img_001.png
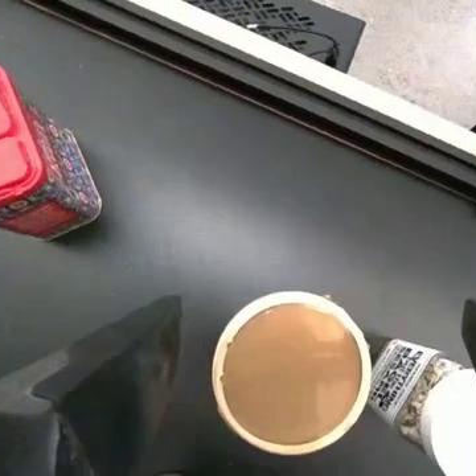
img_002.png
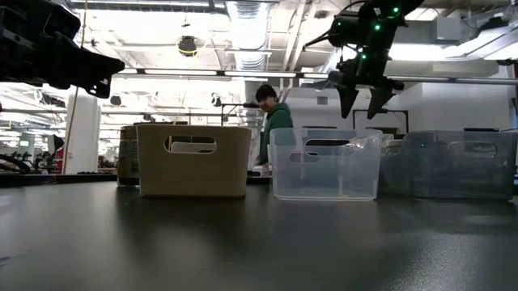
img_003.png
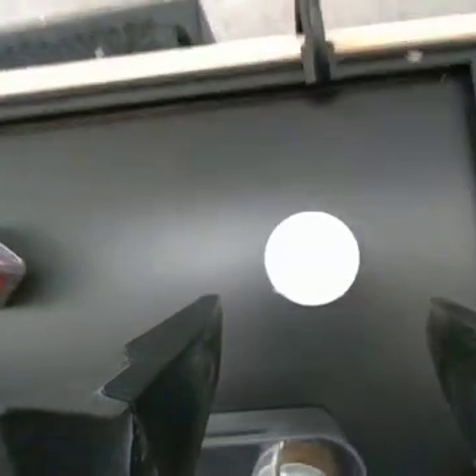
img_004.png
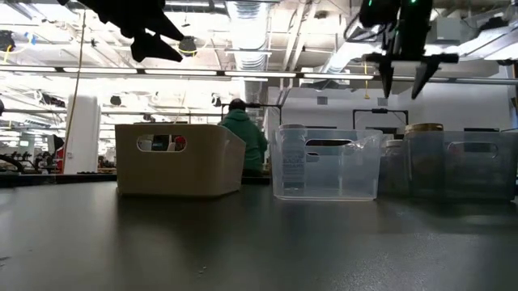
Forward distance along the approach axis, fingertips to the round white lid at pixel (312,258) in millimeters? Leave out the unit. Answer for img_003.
90
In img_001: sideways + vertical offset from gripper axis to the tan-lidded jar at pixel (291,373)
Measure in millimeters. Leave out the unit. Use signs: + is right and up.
[-8, -44]
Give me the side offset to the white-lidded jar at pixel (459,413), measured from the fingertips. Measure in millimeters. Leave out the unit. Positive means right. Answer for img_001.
55
